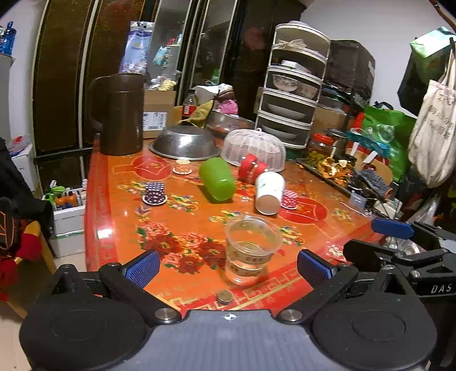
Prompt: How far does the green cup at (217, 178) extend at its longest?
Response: I'd guess 0.100 m.

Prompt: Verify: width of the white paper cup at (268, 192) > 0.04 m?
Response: yes

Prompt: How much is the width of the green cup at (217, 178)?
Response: Approximately 0.063 m.

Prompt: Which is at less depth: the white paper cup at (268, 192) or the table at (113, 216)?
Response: It's the table.

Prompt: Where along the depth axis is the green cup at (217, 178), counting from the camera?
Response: The green cup at (217, 178) sits about 0.426 m away.

